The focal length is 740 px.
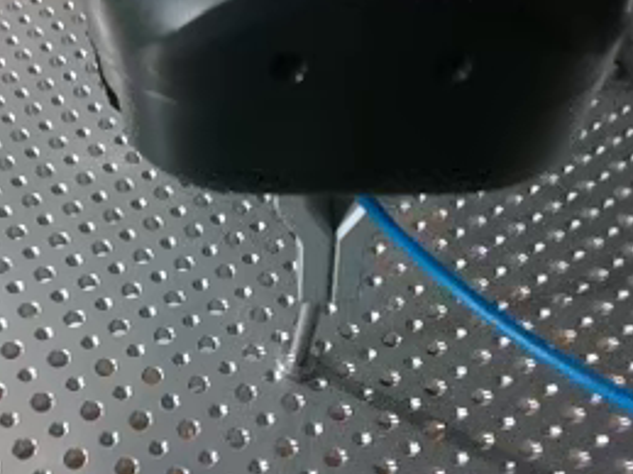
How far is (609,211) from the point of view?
1.332 ft

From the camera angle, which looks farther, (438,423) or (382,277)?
(382,277)

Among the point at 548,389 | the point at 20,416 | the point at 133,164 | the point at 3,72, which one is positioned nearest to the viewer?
the point at 20,416

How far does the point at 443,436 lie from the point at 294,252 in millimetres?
109

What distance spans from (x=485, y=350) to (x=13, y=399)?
20.5 cm

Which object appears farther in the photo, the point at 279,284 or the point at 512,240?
the point at 512,240

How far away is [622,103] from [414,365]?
234 millimetres

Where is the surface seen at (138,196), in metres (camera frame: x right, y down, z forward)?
(-0.089, -0.020, 0.366)

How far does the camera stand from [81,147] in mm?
380

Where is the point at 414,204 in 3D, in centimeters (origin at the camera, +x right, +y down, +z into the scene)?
(5.1, -1.7, 39.0)

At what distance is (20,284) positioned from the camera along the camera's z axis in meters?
0.33

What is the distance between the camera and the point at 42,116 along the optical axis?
389 millimetres

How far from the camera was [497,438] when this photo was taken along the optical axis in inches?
12.41

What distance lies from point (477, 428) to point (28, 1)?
0.35 metres

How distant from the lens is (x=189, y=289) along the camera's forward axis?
33.8 cm

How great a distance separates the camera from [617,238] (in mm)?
395

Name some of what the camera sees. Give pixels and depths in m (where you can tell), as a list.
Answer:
- thin upright post (304, 343): 0.303 m
- cable (531, 338)

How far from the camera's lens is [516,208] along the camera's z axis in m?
0.40
